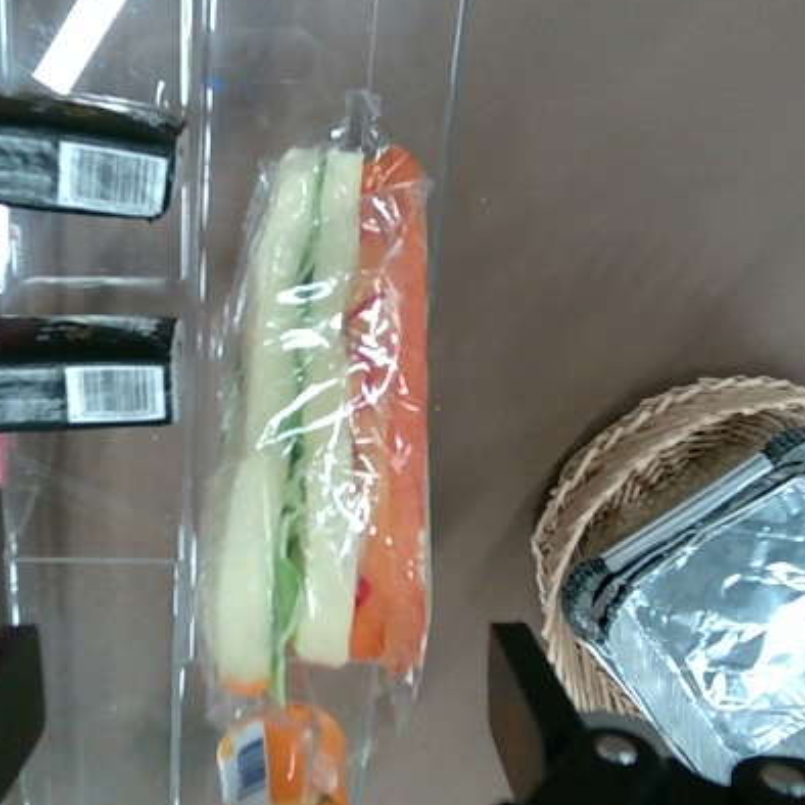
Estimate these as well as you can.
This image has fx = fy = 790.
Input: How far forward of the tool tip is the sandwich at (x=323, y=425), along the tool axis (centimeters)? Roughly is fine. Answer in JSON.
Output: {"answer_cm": 4}
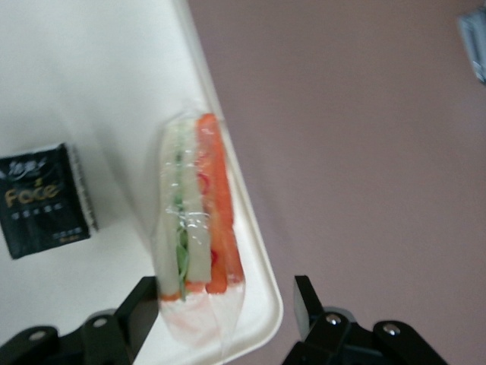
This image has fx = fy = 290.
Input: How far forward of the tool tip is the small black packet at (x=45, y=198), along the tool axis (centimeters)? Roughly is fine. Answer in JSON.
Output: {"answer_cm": 5}
